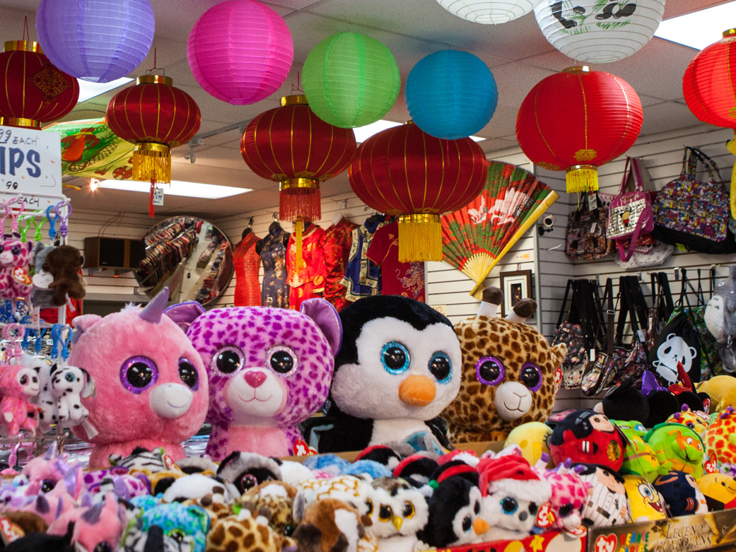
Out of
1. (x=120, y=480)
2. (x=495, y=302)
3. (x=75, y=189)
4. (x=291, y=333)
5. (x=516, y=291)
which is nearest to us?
(x=120, y=480)

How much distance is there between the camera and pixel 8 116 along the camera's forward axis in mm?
3704

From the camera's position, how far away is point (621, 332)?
6392 mm

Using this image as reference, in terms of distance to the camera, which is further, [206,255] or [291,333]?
[206,255]

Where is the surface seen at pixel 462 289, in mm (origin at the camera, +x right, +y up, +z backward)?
(757, -100, -7352)

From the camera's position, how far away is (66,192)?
28.6 feet

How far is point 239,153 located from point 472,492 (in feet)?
19.6

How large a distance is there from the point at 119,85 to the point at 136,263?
13.0 ft

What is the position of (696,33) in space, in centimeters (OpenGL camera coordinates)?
(164, 121, -445)

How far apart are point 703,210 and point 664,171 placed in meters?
0.73

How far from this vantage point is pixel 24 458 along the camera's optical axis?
214 cm

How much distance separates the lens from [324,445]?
9.00 ft

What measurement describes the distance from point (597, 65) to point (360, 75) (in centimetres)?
191

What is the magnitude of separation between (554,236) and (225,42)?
4.00 m

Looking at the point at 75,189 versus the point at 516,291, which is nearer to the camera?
the point at 516,291

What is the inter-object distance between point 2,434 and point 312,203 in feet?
8.98

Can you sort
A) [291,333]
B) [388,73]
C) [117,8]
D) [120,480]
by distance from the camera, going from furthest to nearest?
[388,73] → [117,8] → [291,333] → [120,480]

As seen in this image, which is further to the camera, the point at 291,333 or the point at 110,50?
the point at 110,50

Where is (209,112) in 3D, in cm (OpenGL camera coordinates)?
(-106, 110, -593)

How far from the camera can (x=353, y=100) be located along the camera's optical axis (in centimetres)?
377

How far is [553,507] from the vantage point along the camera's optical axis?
5.44 feet

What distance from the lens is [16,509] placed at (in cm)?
121

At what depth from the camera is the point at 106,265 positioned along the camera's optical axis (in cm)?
880
